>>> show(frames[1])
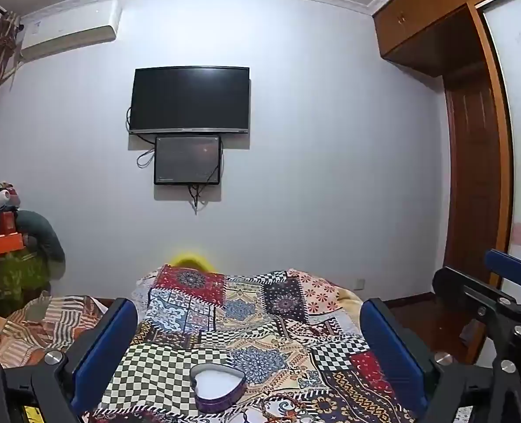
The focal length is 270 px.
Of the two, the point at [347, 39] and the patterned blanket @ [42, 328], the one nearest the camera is the patterned blanket @ [42, 328].
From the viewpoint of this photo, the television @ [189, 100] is 1.48 meters away.
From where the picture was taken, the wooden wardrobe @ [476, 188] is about 1.58 meters away.
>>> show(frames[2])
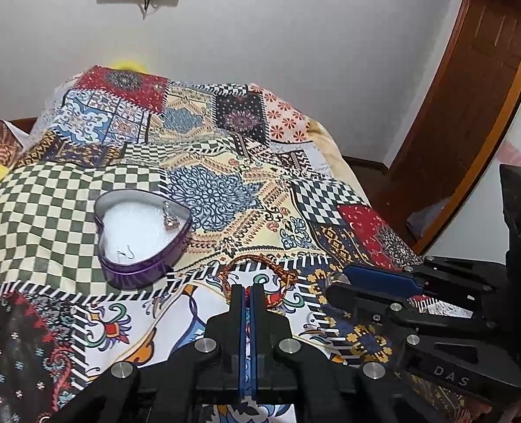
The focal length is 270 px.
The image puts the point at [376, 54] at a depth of 1.47 meters.
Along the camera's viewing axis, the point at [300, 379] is 0.06 meters out.
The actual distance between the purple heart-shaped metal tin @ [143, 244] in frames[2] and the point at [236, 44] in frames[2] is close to 1.38 meters.
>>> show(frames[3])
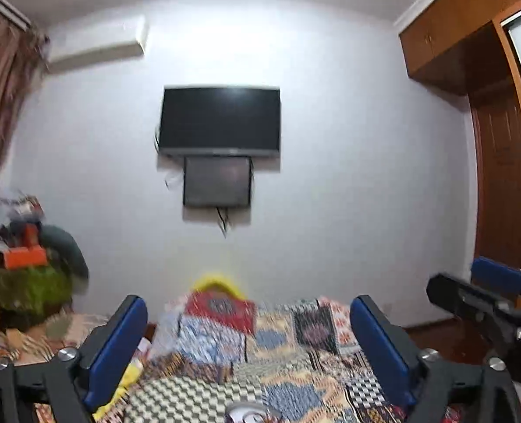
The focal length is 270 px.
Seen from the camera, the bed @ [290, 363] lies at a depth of 0.58 meters.
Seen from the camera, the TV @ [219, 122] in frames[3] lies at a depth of 1.53 meters.
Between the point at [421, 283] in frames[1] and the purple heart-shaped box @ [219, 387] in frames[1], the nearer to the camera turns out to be the purple heart-shaped box @ [219, 387] in frames[1].
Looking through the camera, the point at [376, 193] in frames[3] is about 1.70 meters away.
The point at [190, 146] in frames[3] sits 1.51 meters from the camera.
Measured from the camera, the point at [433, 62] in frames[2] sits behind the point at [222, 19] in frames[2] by 0.45 meters.
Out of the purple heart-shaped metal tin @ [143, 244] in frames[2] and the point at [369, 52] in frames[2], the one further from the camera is the point at [369, 52] in frames[2].
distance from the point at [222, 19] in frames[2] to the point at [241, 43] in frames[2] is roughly 0.17 meters
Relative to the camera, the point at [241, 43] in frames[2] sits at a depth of 1.24 meters.
